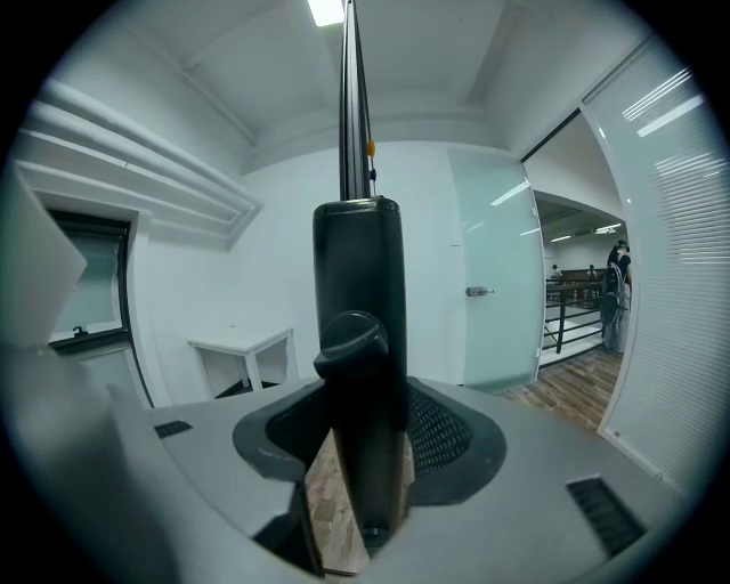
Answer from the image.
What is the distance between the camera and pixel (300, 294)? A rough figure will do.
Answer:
About 1.6 metres.
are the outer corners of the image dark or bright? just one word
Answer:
dark
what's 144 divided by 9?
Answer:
144 divided by 9 is 16.
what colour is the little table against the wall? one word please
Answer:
white
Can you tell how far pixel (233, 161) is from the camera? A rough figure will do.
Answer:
About 1.4 metres.
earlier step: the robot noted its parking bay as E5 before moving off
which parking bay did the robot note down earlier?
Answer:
it noted parking bay E5.
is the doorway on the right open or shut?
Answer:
it's open
